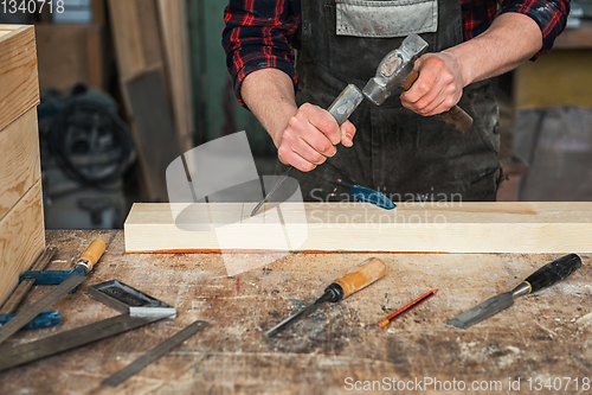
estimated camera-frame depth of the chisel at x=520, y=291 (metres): 1.27
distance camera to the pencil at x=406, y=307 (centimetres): 125
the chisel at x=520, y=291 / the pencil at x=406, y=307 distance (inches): 7
